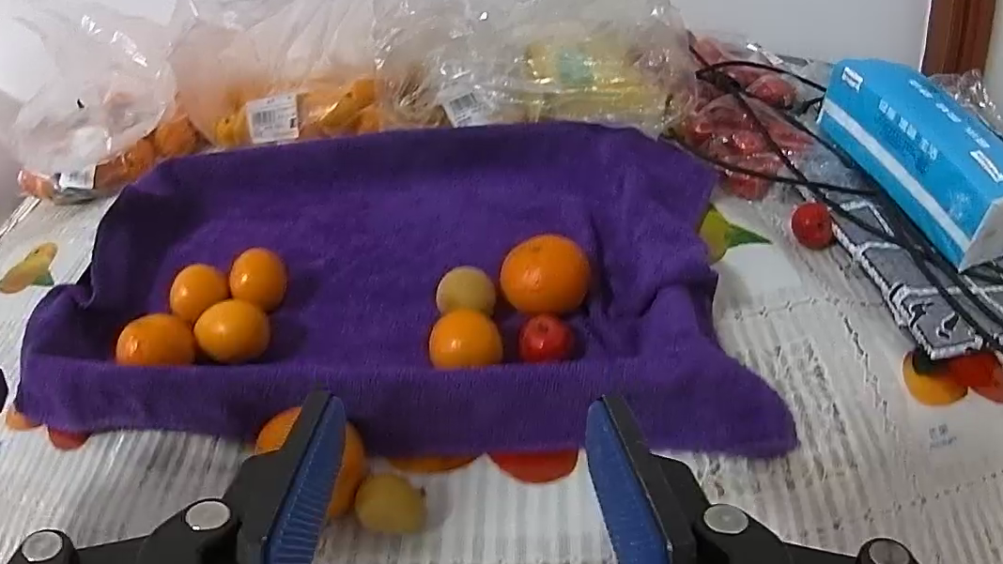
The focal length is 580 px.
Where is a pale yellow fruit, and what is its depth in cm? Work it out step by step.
Pixel: (466, 293)
Opposite edges: (437, 290), (495, 290)
Apparent size = 495 - 437 = 58 px
Real size ~ 2.7 cm
Depth = focal length * real size / apparent size = 580 * 2.7 / 58 = 27.0 cm
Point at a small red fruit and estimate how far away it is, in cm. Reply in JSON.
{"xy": [545, 337], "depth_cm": 24.4}
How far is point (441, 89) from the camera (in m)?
0.392
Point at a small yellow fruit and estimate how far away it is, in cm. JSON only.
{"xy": [391, 499], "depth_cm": 19.6}
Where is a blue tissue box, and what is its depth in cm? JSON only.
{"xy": [933, 157], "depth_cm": 24.8}
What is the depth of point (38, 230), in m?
0.419
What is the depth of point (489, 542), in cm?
19.7
